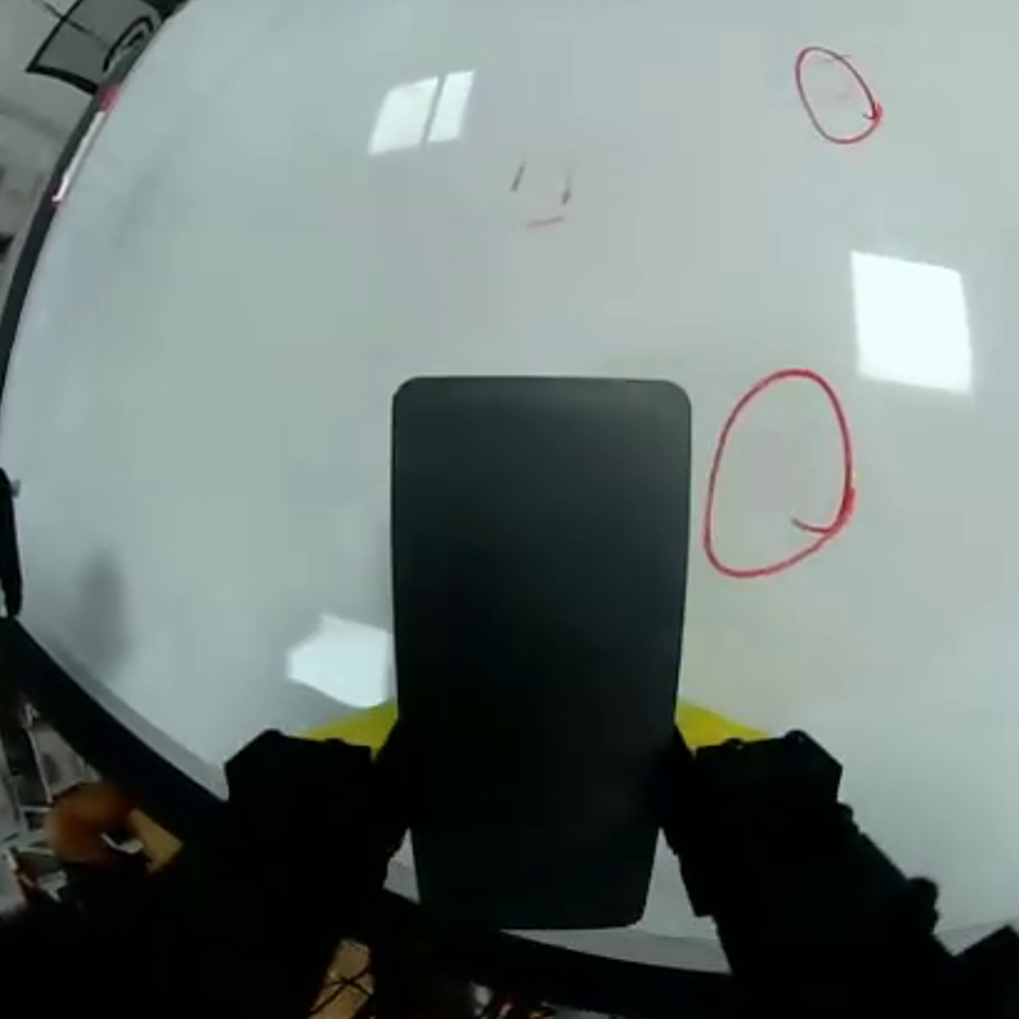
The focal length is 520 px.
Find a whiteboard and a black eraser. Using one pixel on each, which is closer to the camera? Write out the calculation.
Whiteboard: pixel (311, 287), depth ≈ 15.8 cm
Black eraser: pixel (538, 582), depth ≈ 8.2 cm
Compare the depths: 8.2 < 15.8
Closer to the camera: black eraser
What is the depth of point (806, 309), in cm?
11.7
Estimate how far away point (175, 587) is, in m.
0.174
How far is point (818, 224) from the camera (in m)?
0.115
